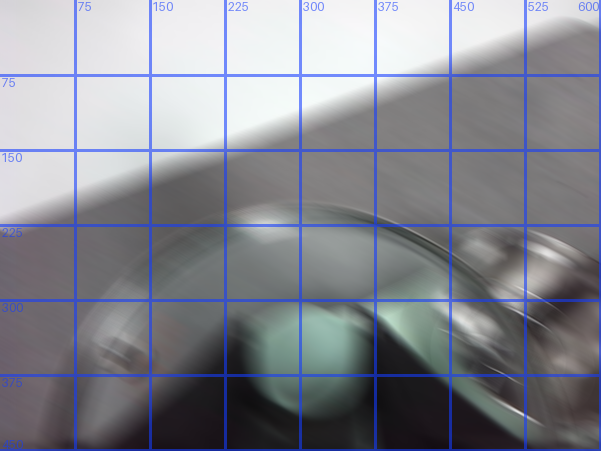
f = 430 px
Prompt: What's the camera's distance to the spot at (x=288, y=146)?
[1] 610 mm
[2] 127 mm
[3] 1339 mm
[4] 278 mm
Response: 1

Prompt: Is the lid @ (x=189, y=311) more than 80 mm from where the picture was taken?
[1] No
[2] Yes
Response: 2

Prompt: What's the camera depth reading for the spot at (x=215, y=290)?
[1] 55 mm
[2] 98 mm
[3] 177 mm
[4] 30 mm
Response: 3

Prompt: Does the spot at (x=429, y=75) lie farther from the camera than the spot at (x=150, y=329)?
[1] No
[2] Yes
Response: 2

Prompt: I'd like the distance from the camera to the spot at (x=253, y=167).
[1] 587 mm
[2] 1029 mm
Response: 1

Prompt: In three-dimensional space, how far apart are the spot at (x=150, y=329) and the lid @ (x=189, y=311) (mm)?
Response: 15 mm

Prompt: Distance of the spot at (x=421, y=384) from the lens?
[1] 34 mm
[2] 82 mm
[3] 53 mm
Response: 2

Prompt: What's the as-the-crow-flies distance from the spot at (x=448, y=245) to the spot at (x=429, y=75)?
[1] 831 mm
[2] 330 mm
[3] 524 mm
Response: 2

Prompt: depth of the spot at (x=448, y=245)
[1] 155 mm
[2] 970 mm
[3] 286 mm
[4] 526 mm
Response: 4

